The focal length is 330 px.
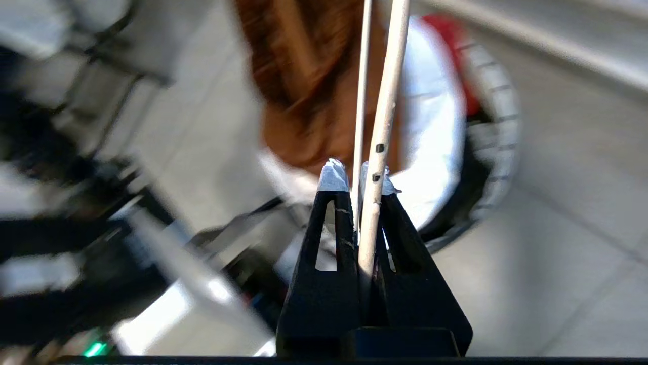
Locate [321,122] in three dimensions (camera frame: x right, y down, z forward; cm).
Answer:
(-0.7, -7.9, 44.3)

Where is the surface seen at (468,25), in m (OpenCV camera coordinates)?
(0.328, -0.362, 0.756)

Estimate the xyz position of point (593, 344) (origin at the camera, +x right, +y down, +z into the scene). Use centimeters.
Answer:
(49.6, 30.4, 60.6)

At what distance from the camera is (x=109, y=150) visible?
1434 millimetres

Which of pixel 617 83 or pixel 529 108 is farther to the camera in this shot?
pixel 529 108

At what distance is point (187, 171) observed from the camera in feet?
3.89

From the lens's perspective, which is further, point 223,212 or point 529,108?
point 223,212

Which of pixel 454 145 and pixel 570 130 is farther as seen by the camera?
pixel 570 130

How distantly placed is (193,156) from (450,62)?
987 millimetres

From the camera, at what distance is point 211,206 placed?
111.3cm

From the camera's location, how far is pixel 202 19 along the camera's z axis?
4.076ft

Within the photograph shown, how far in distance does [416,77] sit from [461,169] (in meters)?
0.14

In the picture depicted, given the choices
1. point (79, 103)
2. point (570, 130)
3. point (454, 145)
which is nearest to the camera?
point (454, 145)

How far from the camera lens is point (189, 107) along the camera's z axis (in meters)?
1.22

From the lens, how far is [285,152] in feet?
1.57

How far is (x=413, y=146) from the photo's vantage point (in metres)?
0.45

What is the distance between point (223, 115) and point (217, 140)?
0.09 m

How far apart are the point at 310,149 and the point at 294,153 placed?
0.03 metres

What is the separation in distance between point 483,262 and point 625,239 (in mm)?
249

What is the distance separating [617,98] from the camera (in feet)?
2.04

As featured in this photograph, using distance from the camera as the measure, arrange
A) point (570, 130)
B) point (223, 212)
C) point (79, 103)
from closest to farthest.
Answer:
point (570, 130)
point (223, 212)
point (79, 103)

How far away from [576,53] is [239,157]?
900 millimetres

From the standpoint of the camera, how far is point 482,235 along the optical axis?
72.4 centimetres
